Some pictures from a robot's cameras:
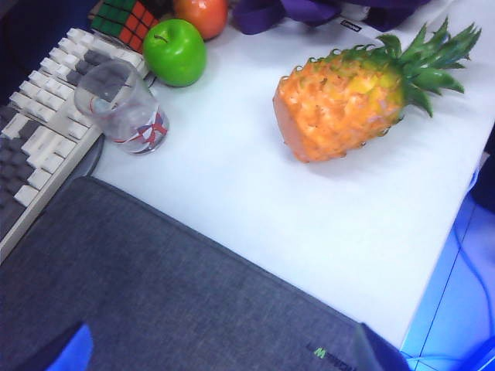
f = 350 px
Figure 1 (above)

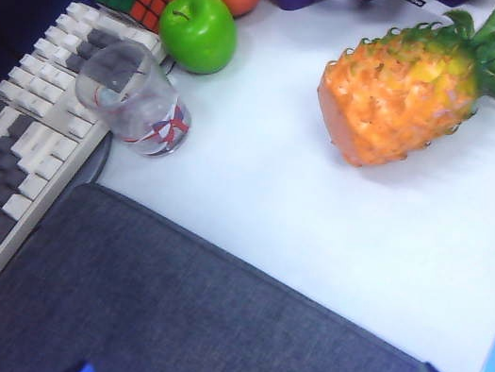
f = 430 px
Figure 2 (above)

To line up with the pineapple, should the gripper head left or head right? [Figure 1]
right
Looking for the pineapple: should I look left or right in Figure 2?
right
